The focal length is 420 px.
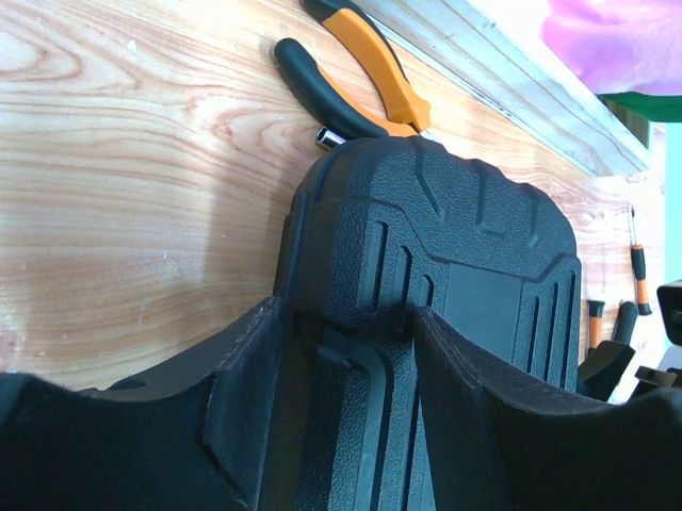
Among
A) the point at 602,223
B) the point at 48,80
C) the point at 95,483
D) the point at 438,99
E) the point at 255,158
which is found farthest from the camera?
the point at 602,223

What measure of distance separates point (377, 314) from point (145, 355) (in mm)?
90

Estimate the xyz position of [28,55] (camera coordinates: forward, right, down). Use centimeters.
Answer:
(13.2, -10.2, -6.5)

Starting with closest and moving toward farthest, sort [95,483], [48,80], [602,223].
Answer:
[95,483] < [48,80] < [602,223]

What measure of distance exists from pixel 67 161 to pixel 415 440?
15.4 centimetres

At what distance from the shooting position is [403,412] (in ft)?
0.475

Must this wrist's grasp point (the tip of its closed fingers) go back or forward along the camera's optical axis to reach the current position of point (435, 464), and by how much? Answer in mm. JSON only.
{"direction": "back", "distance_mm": 48}

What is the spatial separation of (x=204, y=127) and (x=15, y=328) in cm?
9.7

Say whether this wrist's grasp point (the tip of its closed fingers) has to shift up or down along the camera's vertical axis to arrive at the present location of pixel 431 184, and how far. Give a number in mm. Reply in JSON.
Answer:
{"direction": "up", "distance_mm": 46}

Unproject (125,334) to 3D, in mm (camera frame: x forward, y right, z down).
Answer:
(151, -82, 28)

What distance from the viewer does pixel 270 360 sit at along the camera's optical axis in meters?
0.124

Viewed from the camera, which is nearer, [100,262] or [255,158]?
[100,262]

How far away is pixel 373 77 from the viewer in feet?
0.731

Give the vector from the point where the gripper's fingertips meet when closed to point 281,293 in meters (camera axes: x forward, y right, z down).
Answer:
(0.002, -0.023, -0.006)

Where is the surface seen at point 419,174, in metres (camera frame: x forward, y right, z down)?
(0.150, 0.026, -0.031)

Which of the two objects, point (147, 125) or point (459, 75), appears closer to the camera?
point (147, 125)

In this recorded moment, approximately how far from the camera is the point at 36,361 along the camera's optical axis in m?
0.135

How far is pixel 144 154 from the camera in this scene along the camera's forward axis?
0.155 meters

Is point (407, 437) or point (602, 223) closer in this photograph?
point (407, 437)

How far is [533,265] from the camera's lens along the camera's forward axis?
0.188 m

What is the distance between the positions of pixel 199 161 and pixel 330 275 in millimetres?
78

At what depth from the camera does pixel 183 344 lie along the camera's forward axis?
0.166 metres

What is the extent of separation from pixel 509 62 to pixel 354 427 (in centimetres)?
22.8

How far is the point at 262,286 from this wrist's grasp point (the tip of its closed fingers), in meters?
0.054

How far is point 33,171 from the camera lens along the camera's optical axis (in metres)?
0.133

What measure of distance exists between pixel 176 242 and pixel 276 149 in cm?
6.3

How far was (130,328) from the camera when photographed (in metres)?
0.152
